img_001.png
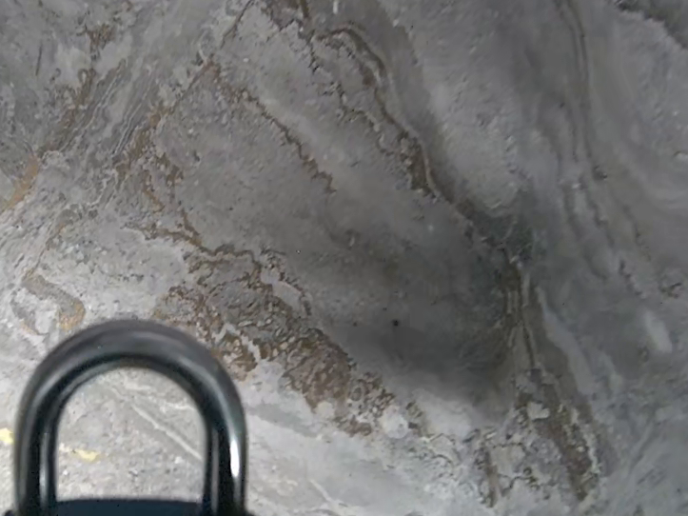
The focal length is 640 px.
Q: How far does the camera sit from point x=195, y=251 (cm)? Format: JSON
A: {"result_cm": 23.7}
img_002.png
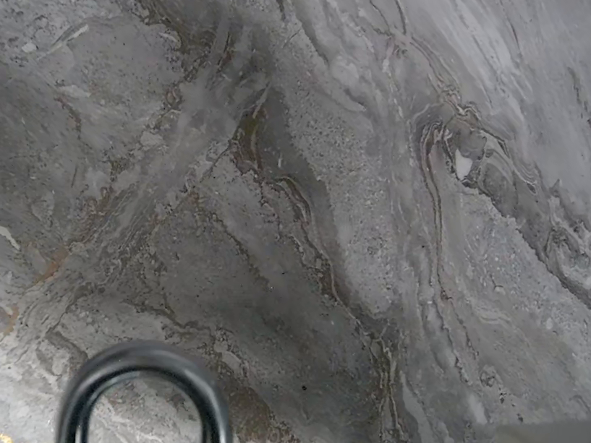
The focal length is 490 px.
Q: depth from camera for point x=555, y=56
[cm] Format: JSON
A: {"result_cm": 49.7}
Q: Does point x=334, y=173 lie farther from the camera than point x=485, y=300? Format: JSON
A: {"result": false}
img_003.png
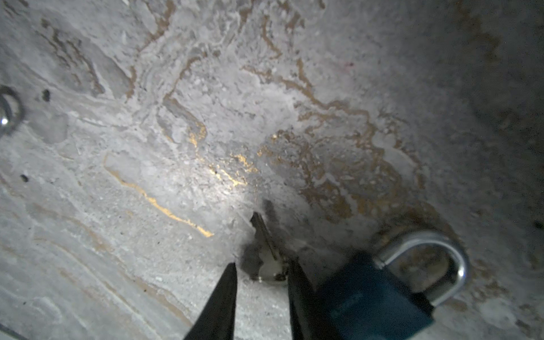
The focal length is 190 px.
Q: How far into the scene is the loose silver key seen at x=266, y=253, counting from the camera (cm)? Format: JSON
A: {"result_cm": 9.5}
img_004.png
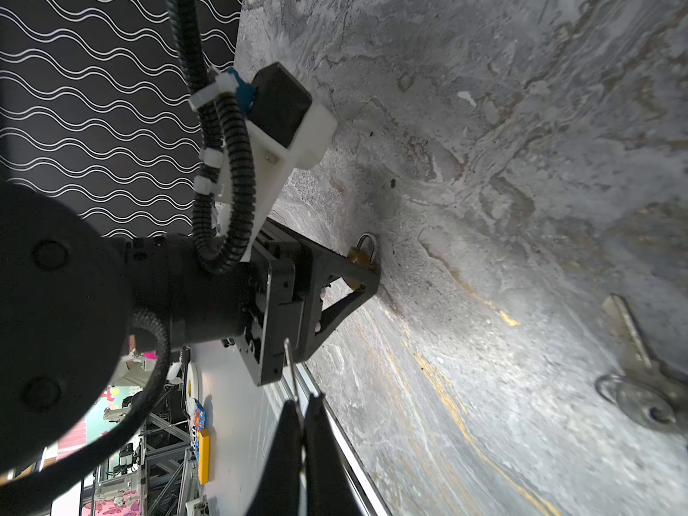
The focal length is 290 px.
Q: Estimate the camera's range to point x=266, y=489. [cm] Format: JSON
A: {"result_cm": 6.1}
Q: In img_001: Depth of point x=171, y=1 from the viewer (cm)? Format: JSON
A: {"result_cm": 21.8}
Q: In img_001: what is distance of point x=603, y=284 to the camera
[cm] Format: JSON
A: {"result_cm": 39.2}
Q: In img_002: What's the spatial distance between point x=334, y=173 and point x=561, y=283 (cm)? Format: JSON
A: {"result_cm": 28.8}
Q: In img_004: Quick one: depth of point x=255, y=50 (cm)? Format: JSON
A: {"result_cm": 42.5}
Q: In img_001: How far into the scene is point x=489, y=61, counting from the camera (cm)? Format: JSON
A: {"result_cm": 32.1}
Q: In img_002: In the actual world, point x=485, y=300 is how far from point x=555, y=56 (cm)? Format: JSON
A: {"result_cm": 20.6}
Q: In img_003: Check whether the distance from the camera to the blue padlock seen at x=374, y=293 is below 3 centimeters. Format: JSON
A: {"result": false}
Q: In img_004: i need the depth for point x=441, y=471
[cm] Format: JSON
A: {"result_cm": 17.7}
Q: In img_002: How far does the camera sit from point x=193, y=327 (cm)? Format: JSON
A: {"result_cm": 25.4}
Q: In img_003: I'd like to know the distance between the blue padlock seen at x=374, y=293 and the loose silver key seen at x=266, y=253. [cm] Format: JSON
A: {"result_cm": 4.8}
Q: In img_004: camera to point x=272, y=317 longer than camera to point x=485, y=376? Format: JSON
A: {"result": false}
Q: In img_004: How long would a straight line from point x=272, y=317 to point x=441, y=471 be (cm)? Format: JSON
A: {"result_cm": 13.1}
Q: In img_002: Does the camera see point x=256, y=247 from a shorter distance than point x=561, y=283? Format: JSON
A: {"result": true}
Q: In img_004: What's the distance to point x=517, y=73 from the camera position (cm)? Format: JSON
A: {"result_cm": 14.9}
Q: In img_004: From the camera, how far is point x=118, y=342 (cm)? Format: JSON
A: {"result_cm": 6.2}
